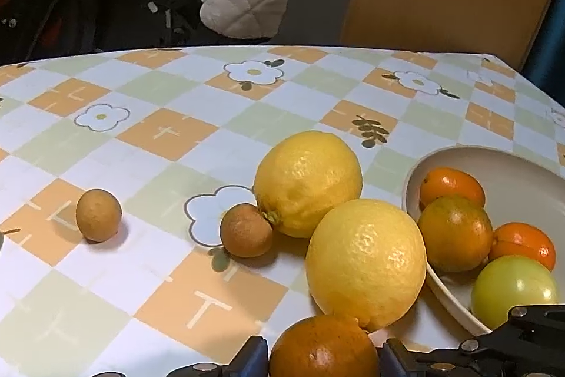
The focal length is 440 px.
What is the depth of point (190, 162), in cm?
27.7
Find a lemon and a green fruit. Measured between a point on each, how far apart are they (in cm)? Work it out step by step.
Lemon: at (366, 256), depth ≈ 18.8 cm
Green fruit: at (514, 280), depth ≈ 19.8 cm
Gap in the image plane ≈ 7.4 cm
Depth gap = 19.8 − 18.8 = 1.0 cm
Distance = √(gap in the image plane² + depth gap²) = √(7.4² + 1.0²) = 7.5 cm
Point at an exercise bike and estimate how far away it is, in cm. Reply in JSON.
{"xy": [39, 1], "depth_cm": 83.5}
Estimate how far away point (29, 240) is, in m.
0.20
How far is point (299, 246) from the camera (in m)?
0.25
